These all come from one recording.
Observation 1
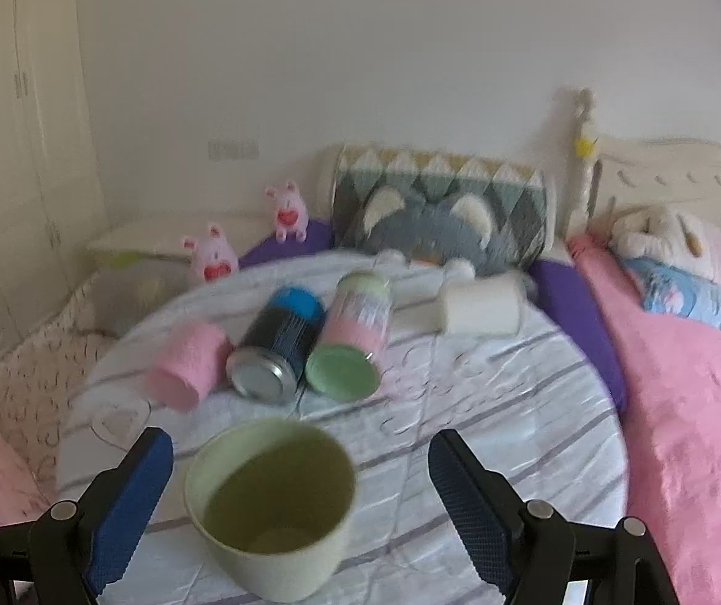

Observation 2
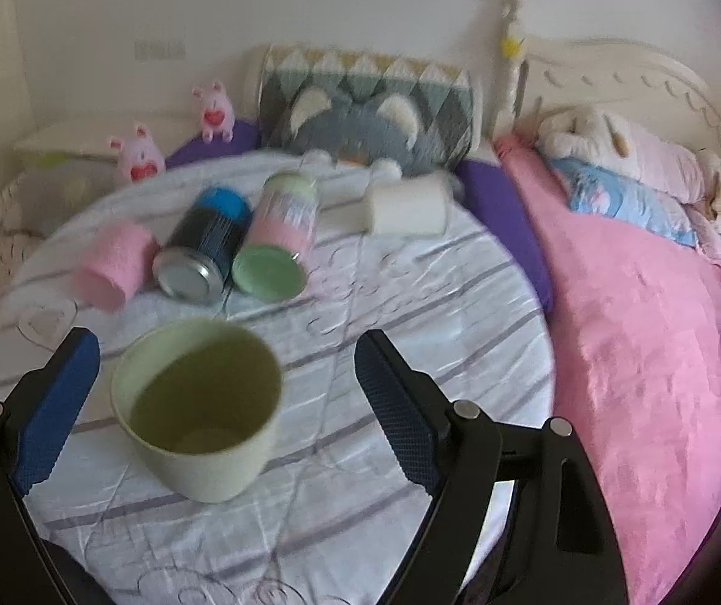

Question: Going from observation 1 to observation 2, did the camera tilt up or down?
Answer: down

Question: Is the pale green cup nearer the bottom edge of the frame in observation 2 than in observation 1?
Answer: no

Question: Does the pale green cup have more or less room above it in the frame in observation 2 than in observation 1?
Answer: less

